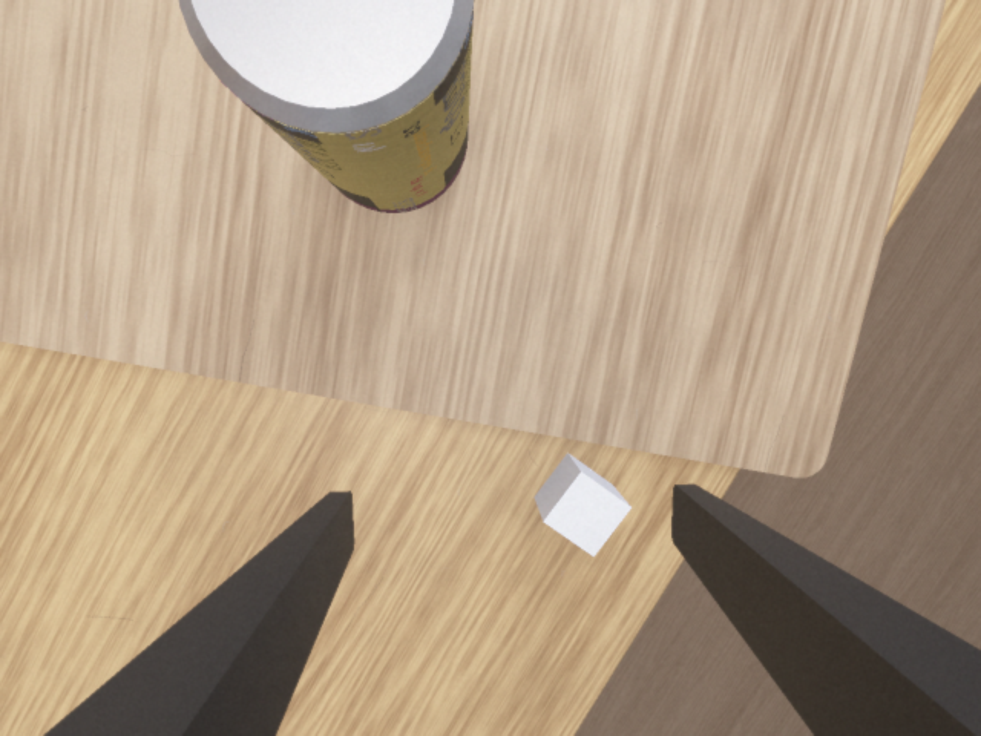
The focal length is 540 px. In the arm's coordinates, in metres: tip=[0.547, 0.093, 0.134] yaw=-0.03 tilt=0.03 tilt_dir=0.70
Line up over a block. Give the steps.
Block: at (581, 505)
Going straight down, the gripper lands at: (489, 418)
Gap right in the picture ≈ 0.037 m
Gap up in the picture ≈ -0.033 m
Picture right, in the arm's axes = (cos(yaw), sin(yaw)) = (cos(-0.03), sin(-0.03)) = (1.000, -0.030)
Picture up, in the arm's axes = (-sin(yaw), cos(yaw)) = (0.030, 1.000)
Move = gap right · picture right + gap up · picture up = 0.037 · (1.000, -0.030) + (-0.033) · (0.030, 1.000) = (0.036, -0.034) m
Goal = tip + move = (0.547, 0.093) + (0.036, -0.034) = (0.583, 0.059) m
Distance to move = √(0.036² + (-0.034)²) = 0.050 m
Already lined up (within 0.02 m)? 0.050 ≥ 0.02, so no
